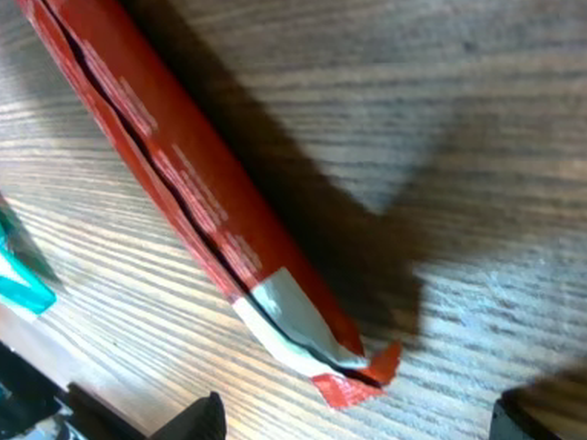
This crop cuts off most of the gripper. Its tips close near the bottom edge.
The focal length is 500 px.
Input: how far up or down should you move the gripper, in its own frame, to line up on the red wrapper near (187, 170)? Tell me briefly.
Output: Go 4.6 centimetres up.
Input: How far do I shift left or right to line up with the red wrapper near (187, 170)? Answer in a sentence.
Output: The off-center distance of the red wrapper near (187, 170) from the gripper centerline is 3.0 centimetres left.
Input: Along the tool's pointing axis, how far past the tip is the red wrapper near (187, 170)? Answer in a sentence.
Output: Depth-wise, along the approach, the red wrapper near (187, 170) lies in front of the fingers by 1.3 centimetres.
